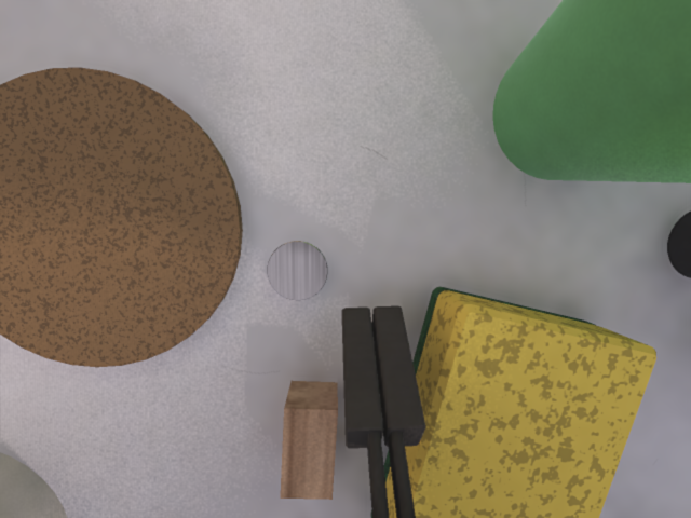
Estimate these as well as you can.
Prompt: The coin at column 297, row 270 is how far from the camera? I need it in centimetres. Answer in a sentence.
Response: Along the camera's viewing axis, the coin at column 297, row 270 is 11.8 cm out.

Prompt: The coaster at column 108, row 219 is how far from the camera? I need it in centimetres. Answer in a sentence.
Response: Along the camera's viewing axis, the coaster at column 108, row 219 is 11.2 cm out.

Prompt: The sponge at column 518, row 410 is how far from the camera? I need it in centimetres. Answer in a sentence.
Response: Along the camera's viewing axis, the sponge at column 518, row 410 is 9.9 cm out.

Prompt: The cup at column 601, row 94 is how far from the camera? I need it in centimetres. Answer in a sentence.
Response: Along the camera's viewing axis, the cup at column 601, row 94 is 6.5 cm out.

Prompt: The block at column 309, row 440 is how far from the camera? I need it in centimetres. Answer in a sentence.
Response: Along the camera's viewing axis, the block at column 309, row 440 is 10.9 cm out.

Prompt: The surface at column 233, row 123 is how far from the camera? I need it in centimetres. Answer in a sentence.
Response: Along the camera's viewing axis, the surface at column 233, row 123 is 11.3 cm out.

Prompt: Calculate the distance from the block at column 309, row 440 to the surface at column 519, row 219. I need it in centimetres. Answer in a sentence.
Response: A straight line from the block at column 309, row 440 to the surface at column 519, row 219 would be 11.1 cm long.

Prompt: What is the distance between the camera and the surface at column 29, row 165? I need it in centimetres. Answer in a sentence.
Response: The distance from the camera to the surface at column 29, row 165 is 10.8 cm.

